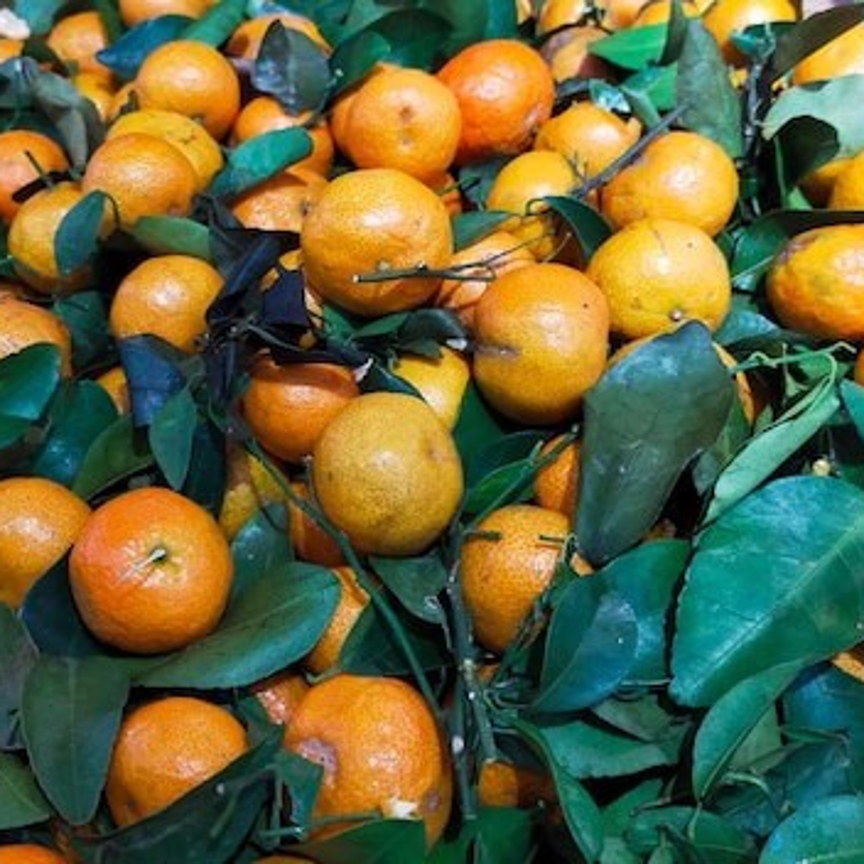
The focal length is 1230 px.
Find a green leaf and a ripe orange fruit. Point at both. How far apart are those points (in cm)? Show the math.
Green leaf: at (786, 582), depth ≈ 41.0 cm
Ripe orange fruit: at (371, 752), depth ≈ 38.9 cm
Difference in the image plane ≈ 14.8 cm
Depth difference = 41.0 − 38.9 = 2.1 cm
Total distance = √(difference in the image plane² + depth difference²) = √(14.8² + 2.1²) = 14.9 cm
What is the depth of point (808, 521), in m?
0.424
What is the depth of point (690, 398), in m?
0.432
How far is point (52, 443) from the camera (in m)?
0.501
